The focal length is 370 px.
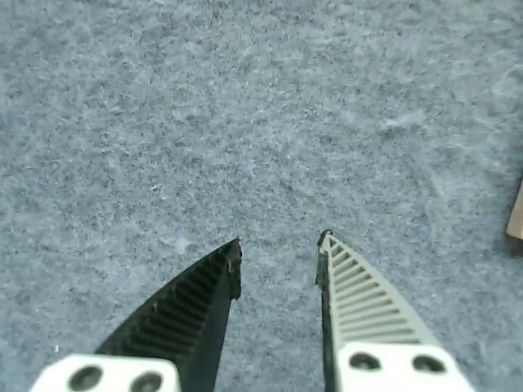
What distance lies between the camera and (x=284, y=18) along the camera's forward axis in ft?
0.478

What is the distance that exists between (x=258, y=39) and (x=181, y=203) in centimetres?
7.3

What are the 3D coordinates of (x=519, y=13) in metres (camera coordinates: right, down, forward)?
(0.098, -0.070, 0.139)

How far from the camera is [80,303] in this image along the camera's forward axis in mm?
160

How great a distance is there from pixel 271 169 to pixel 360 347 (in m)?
0.086

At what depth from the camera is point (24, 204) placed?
159 mm

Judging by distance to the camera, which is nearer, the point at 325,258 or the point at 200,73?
the point at 325,258

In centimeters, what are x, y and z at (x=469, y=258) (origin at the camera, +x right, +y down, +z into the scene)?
(8.2, 2.4, 14.7)

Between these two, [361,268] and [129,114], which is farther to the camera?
[129,114]

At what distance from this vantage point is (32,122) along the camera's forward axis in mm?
157

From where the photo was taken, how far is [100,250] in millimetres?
158

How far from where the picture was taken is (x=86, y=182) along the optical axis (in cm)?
15.7

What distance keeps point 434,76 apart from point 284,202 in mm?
76

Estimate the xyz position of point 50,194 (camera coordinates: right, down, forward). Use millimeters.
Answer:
(-90, -1, 158)

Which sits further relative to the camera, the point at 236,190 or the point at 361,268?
the point at 236,190

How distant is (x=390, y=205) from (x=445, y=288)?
39 millimetres

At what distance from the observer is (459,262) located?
14.7cm

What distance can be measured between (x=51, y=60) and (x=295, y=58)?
0.101m

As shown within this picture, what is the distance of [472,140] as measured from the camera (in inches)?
5.65

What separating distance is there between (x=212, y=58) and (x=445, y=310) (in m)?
0.138

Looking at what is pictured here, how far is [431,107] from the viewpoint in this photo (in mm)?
144
